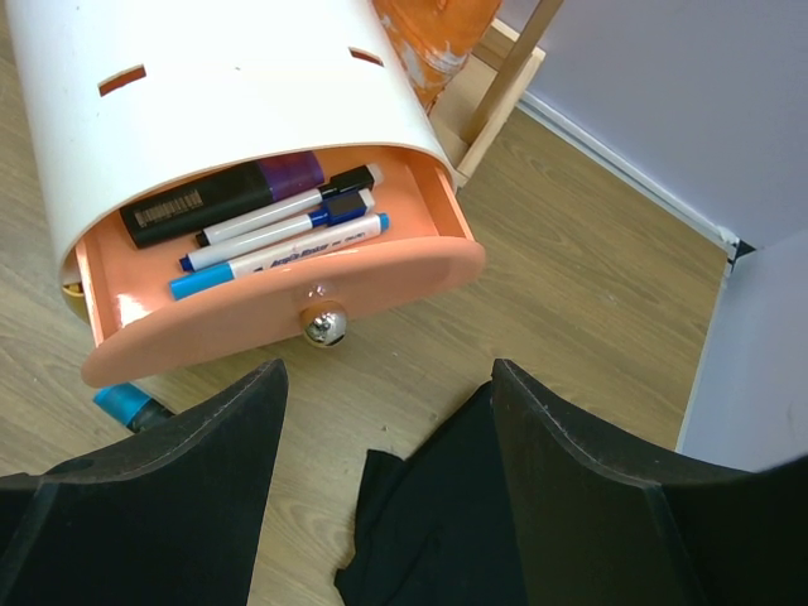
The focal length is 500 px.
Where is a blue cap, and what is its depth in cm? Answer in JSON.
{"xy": [121, 400], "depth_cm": 37.3}
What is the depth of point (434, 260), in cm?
23.3
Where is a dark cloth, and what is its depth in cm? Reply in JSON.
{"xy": [436, 535], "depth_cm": 39.8}
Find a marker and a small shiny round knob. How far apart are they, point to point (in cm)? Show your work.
Marker: at (332, 239), depth ≈ 27.2 cm
Small shiny round knob: at (323, 321), depth ≈ 22.9 cm
Gap across the image ≈ 4.4 cm
Depth gap = 27.2 − 22.9 = 4.3 cm
Distance = √(gap across the image² + depth gap²) = √(4.4² + 4.3²) = 6.2 cm
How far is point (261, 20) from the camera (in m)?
0.230
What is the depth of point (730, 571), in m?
0.045
